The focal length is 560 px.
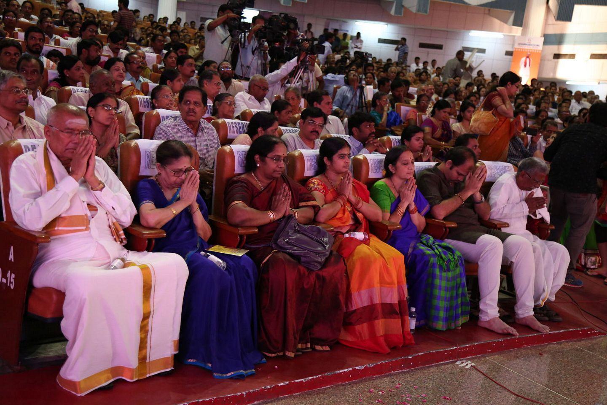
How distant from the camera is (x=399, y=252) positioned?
324 cm

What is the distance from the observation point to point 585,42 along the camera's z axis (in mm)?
17188

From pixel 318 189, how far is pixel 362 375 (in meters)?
1.15

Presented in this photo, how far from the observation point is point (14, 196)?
2.29m

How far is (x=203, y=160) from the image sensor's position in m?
3.80

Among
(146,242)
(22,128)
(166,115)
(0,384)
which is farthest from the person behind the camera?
(166,115)

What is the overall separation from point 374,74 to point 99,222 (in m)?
8.98

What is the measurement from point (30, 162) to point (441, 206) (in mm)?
2510

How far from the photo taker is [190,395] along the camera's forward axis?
229 centimetres

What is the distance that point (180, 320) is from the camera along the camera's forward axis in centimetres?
252

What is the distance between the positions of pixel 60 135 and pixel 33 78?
1.85 metres

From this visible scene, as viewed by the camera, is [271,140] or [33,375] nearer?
[33,375]

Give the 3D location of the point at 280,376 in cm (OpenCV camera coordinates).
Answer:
(-11, 80, 257)

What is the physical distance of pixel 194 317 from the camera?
254cm

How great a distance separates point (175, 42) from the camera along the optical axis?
6.99 metres

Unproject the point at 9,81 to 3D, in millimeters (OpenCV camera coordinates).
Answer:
(-1526, -626, 2910)

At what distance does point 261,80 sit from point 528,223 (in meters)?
2.73

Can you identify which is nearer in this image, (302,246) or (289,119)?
(302,246)

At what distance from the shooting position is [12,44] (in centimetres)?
458

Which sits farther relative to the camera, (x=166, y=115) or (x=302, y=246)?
(x=166, y=115)

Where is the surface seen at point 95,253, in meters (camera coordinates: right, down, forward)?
(-0.90, 0.22, 2.43)

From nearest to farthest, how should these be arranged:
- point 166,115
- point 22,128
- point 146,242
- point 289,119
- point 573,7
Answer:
point 146,242 < point 22,128 < point 166,115 < point 289,119 < point 573,7

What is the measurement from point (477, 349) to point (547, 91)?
12004mm
